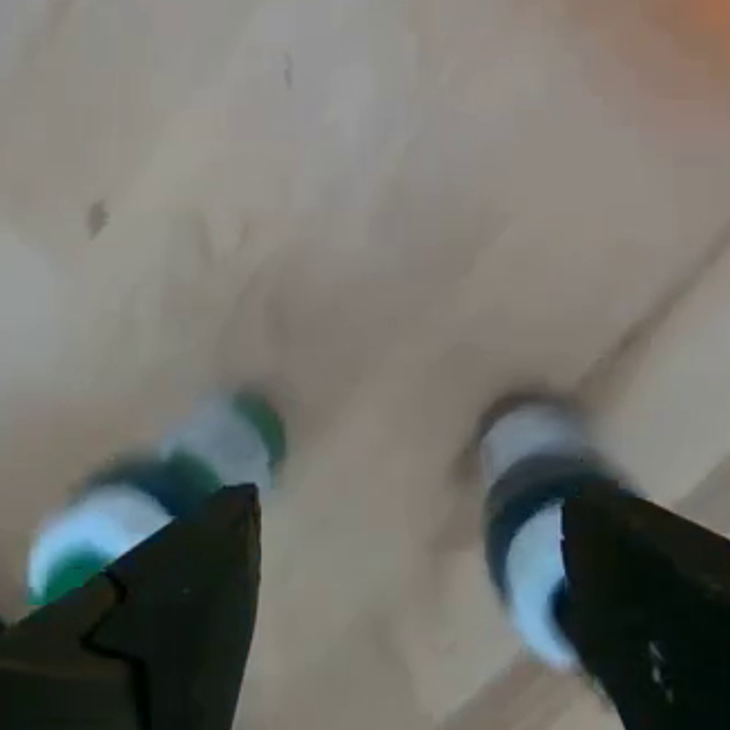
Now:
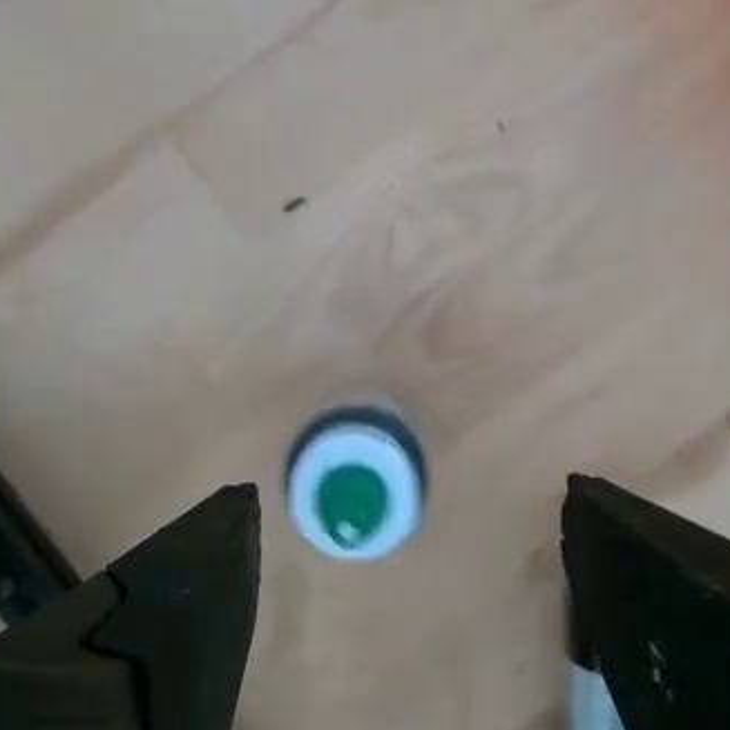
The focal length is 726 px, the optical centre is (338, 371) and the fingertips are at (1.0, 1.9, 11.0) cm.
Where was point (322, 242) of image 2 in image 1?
[137, 248]
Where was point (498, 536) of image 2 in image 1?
[403, 503]
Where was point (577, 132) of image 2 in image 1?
[368, 53]
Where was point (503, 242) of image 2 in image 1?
[322, 200]
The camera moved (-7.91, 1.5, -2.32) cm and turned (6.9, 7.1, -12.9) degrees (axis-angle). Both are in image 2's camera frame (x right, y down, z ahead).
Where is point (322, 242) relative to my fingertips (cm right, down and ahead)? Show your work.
Same point in image 1: (137, 248)
Lens distortion: small
With the camera's turn undone = (137, 248) rotated by (-6.9, -7.1, 12.9) degrees = (65, 280)
Disparity in x = 65 - 322 = -257 px
Pixels from centre = 65 - 338 = -273 px
Depth = (focal length * move right - pixels from centre * move ahead) / disparity = (726 * (-7.91) - (-273) * (-2.32)) / (-257) = (-5742.66 - 633.36) / (-257) = -6376.02 / (-257) = 24.8 cm
Right of the camera = (x - centre x) * depth / focal length = (322 - 338) * 24.8 / 726 = -0.5 cm
Down from the camera = (y - centre y) * depth / focal length = (242 - 371) * 24.8 / 726 = -4.4 cm
Offset = (right, down, depth) - fingertips = (-0.5, -4.4, 24.8) - (1.0, 1.9, 11.0) = (-1.5, -6.3, 13.8) cm
Is that point where the fingertips would close? no
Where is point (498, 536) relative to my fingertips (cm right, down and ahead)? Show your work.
Same point in image 1: (403, 503)
Lens distortion: small
With the camera's turn undone = (403, 503) rotated by (-6.9, -7.1, 12.9) degrees = (272, 596)
Disparity in x = 272 - 498 = -226 px
Pixels from centre = 272 - 338 = -66 px
Depth = (focal length * move right - pixels from centre * move ahead) / disparity = (726 * (-7.91) - (-66) * (-2.32)) / (-226) = (-5742.66 - 153.12) / (-226) = -5895.78 / (-226) = 26.1 cm
Right of the camera = (x - centre x) * depth / focal length = (498 - 338) * 26.1 / 726 = 5.8 cm
Down from the camera = (y - centre y) * depth / focal length = (536 - 371) * 26.1 / 726 = 5.9 cm
Offset = (right, down, depth) - fingertips = (5.8, 5.9, 26.1) - (1.0, 1.9, 11.0) = (4.8, 4.0, 15.1) cm
Is that point where the fingertips would close? no
